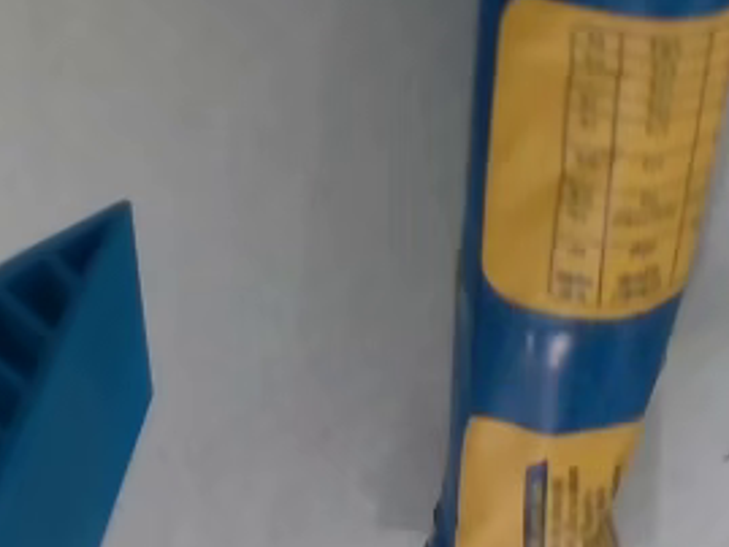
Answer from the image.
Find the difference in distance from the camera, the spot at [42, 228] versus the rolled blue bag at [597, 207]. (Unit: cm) roughly 4.4 cm
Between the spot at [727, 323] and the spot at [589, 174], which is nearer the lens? the spot at [589, 174]
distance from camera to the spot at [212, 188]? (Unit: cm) roughly 27.0 cm
